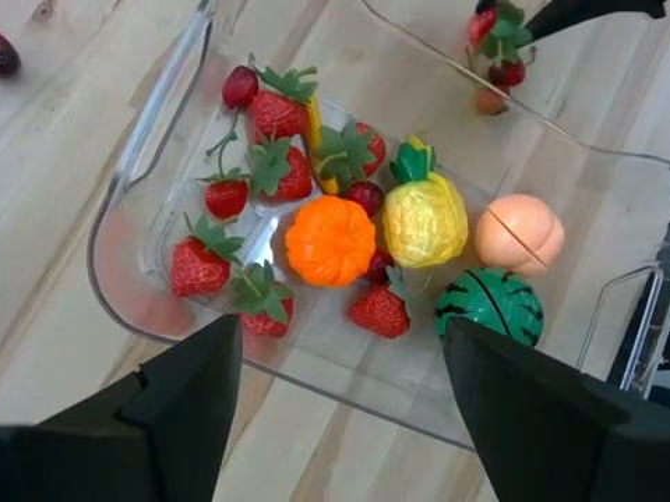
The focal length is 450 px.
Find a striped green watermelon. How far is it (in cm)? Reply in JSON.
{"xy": [490, 297], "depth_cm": 25.0}
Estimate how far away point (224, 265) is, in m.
0.24
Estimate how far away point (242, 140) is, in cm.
27.1
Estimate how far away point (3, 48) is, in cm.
22.3
